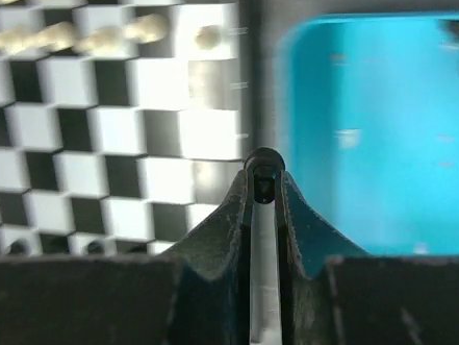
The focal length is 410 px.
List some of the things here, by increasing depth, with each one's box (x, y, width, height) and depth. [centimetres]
cream chess piece: [195, 25, 27, 25]; 23.5 cm
cream chess piece: [125, 14, 43, 30]; 23.7 cm
cream chess piece: [78, 27, 42, 27]; 24.5 cm
cream chess piece: [35, 22, 43, 29]; 24.9 cm

